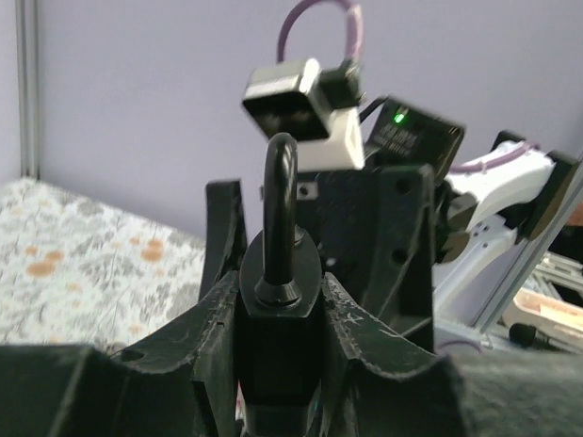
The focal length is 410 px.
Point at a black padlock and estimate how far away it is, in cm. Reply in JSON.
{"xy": [280, 339], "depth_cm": 11.1}
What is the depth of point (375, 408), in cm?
6.0
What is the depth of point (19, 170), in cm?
87.4
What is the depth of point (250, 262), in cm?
12.5
